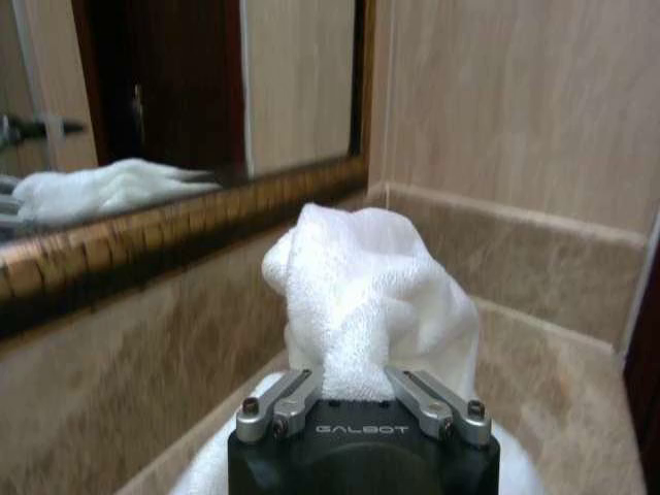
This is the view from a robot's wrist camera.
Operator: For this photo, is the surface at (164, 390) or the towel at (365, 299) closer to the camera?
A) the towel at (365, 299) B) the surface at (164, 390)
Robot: A)
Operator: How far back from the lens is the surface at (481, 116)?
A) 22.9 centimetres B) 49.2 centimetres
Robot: B)
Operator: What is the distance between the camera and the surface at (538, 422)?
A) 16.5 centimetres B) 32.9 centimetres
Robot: B)
